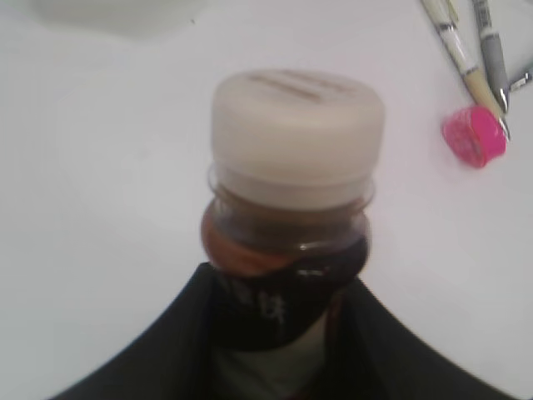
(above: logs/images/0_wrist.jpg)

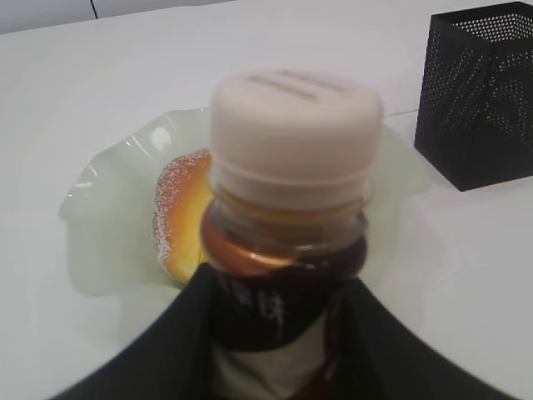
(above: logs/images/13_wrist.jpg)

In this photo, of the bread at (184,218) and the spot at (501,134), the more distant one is the spot at (501,134).
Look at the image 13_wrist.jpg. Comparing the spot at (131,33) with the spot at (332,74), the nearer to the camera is the spot at (332,74).
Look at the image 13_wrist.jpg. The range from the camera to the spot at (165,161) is 31.6 cm.
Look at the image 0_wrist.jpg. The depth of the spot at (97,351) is 27.6 cm.
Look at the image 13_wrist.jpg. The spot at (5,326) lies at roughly 24.4 cm from the camera.
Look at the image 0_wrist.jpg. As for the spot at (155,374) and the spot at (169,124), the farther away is the spot at (169,124).
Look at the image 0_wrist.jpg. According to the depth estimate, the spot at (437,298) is 28.3 cm from the camera.
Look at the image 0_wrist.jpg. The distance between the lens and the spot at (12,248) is 28.3 cm.
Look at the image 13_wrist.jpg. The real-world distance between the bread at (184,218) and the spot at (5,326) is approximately 12.8 cm.
